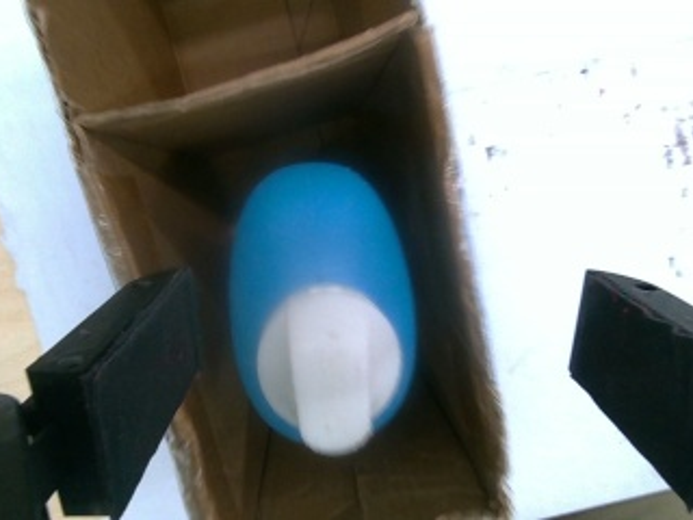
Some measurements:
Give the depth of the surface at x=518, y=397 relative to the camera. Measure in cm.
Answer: 32.3 centimetres.
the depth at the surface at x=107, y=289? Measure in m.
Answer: 0.306 metres.
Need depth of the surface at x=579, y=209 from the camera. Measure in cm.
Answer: 31.3 centimetres.
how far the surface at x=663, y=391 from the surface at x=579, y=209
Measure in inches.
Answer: 10.4 inches.
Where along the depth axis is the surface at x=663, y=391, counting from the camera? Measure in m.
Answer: 0.077 metres.
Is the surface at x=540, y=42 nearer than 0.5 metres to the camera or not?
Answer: Yes.
